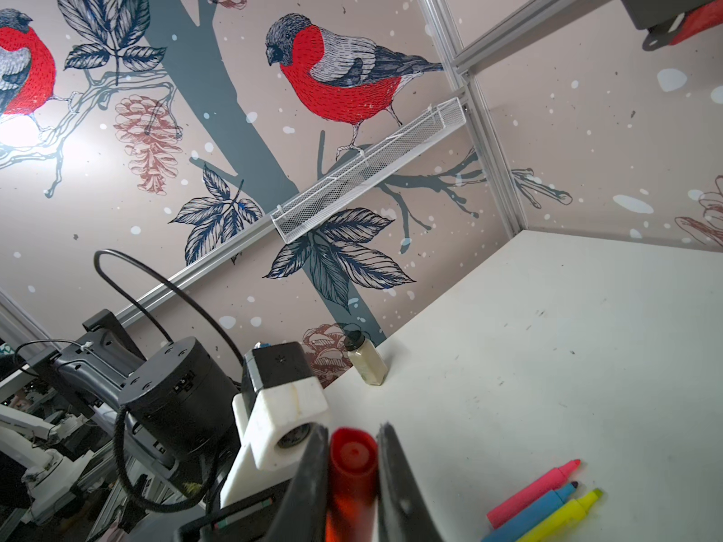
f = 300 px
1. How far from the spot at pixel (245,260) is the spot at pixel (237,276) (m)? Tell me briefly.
distance from the spot at pixel (237,276) to the spot at pixel (245,260) is roughly 0.037 metres
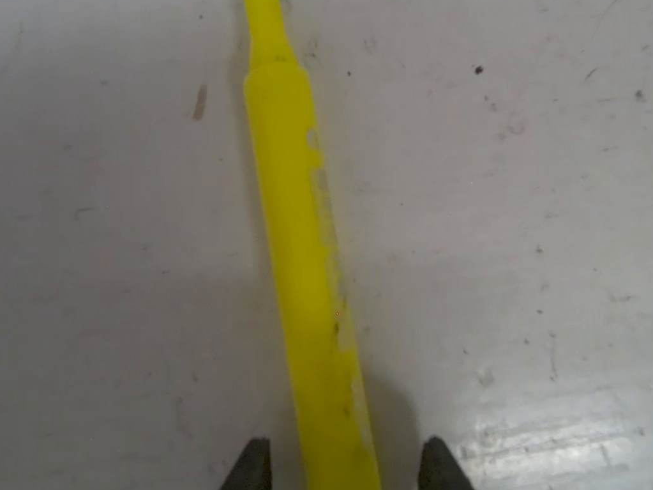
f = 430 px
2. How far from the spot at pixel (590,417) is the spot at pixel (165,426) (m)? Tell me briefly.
distance from the spot at pixel (165,426) to the spot at pixel (590,417) is roughly 0.099 metres
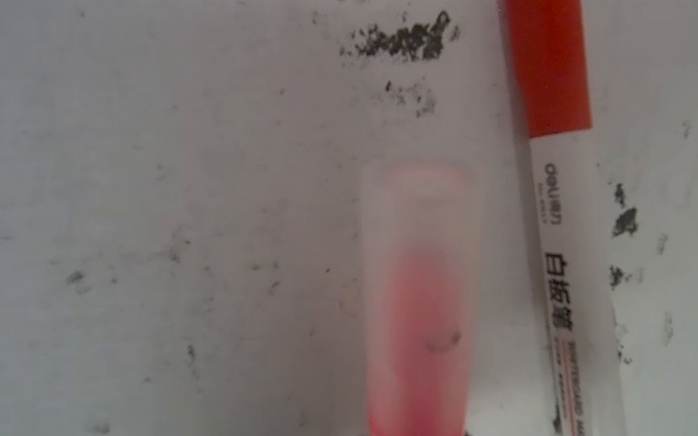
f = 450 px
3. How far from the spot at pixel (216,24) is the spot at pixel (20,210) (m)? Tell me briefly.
distance from the spot at pixel (20,210) to the spot at pixel (216,24) is roughly 0.051 metres
